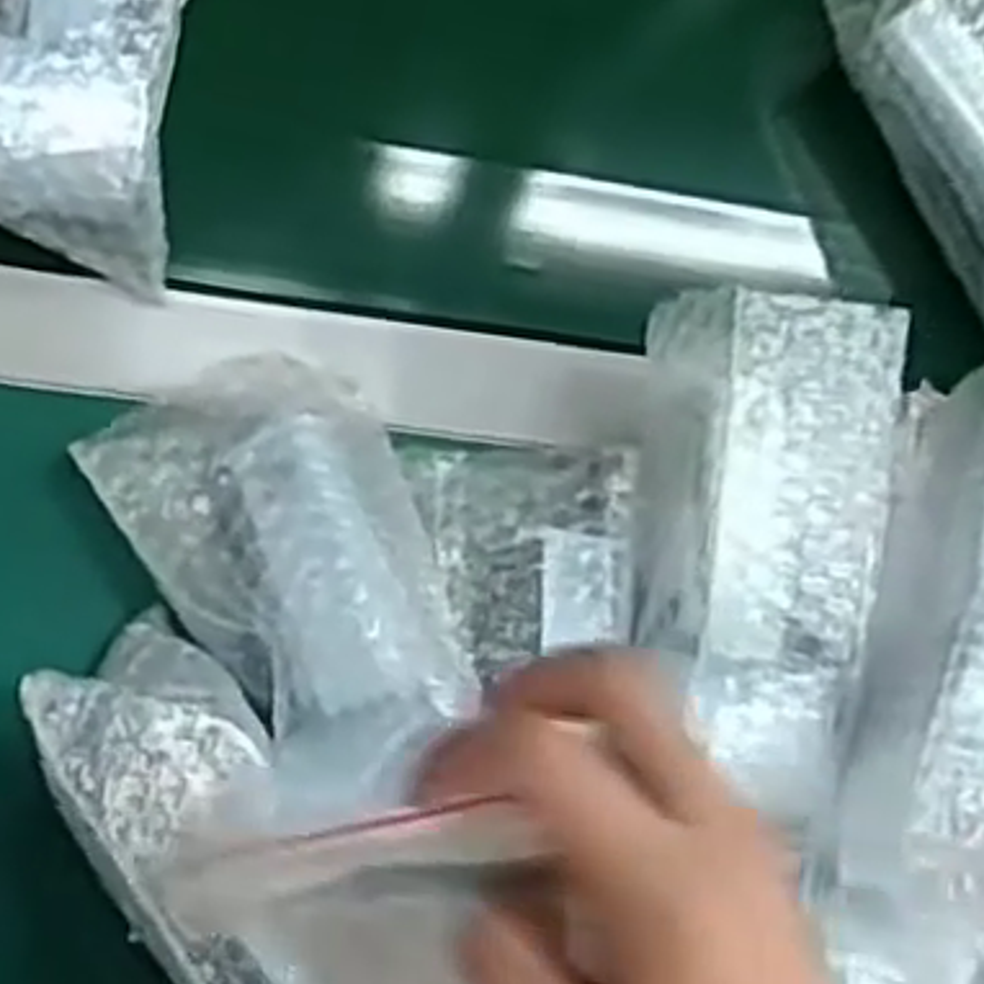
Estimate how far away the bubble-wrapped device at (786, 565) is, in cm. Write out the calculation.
Endpoints: (863, 304), (797, 849)
True size ≈ 18.8 cm
Apparent size = √((863 − 797)² + (849 − 304)²) = 549 px
Focal length ≈ 1620 px
Distance from the camera = focal length × true size / apparent size = 1620 × 18.8 / 549 = 55.5 cm
